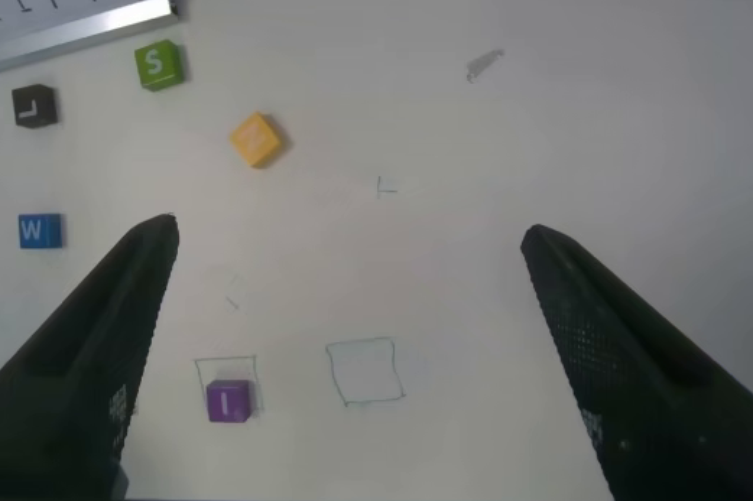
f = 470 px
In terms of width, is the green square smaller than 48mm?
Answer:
yes
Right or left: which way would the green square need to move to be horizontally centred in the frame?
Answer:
right
